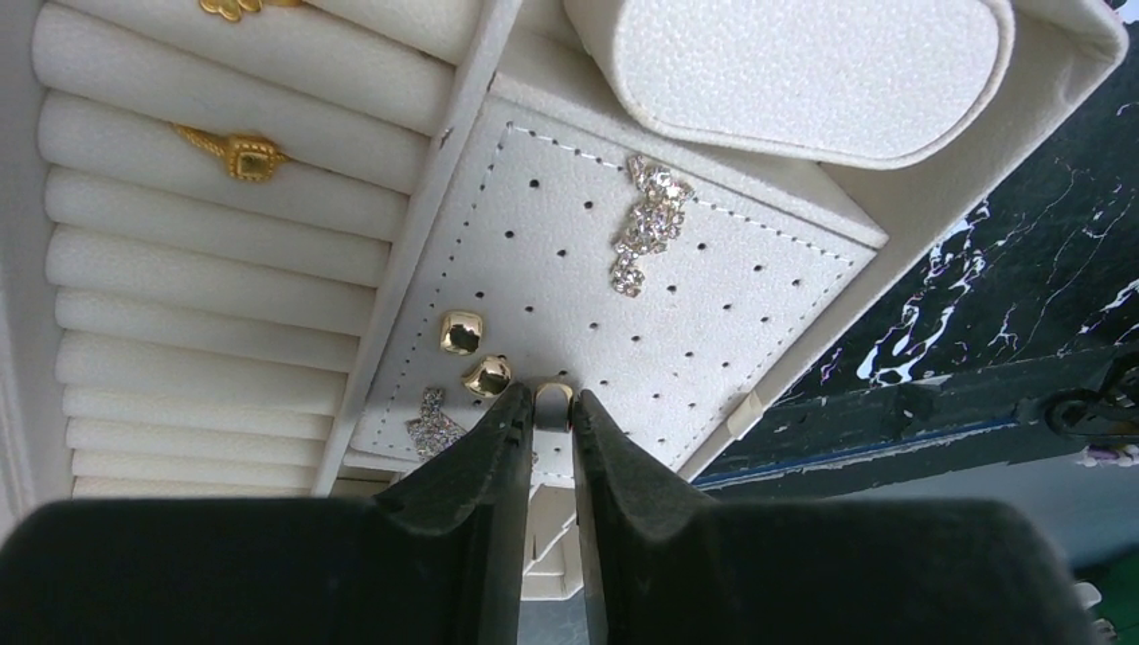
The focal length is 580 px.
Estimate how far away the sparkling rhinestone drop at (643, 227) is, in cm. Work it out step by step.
Physical span ≈ 1.2 cm
Opposite edges: (624, 224), (679, 233)
Span in pixels = √((679 - 624)² + (233 - 224)²) = 56 px
Depth = focal length · physical span / span in pixels = 580 · 1.2 / 56 = 12.4 cm
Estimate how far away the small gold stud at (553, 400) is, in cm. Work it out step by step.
Physical span ≈ 1.2 cm
Opposite edges: (550, 430), (555, 382)
Span in pixels = √((555 - 550)² + (430 - 382)²) = 48 px
Depth = focal length · physical span / span in pixels = 580 · 1.2 / 48 = 14.5 cm
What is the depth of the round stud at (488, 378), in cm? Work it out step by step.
Physical span ≈ 1.1 cm
Opposite edges: (475, 393), (506, 360)
Span in pixels = √((506 - 475)² + (393 - 360)²) = 45 px
Depth = focal length · physical span / span in pixels = 580 · 1.1 / 45 = 14.2 cm
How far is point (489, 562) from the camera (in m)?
0.068
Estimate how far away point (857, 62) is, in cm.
9.3
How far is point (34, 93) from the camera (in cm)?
8.8
